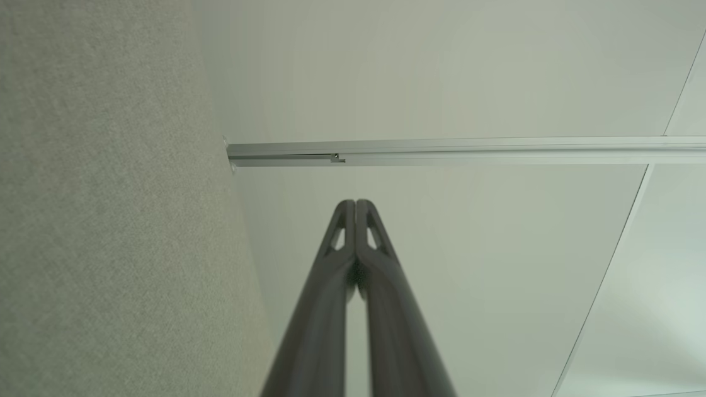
Tell me if point (135,232) is beyond 40 cm from the camera. Write 1 for yes and 0 for no. Answer: 0
Can you estimate how far point (70,301) is from point (135,232)? Answer: 5.7 cm
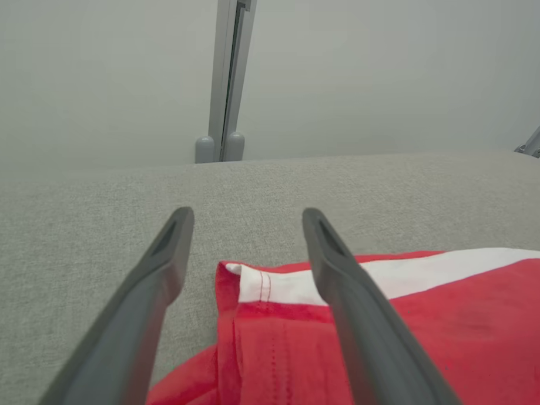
Tell me if point (428,178) is beyond 82 cm from the camera. Write 1 for yes and 0 for no. Answer: 0
Can you estimate how far point (536,208) is from point (428,178)? Answer: 13.3 cm
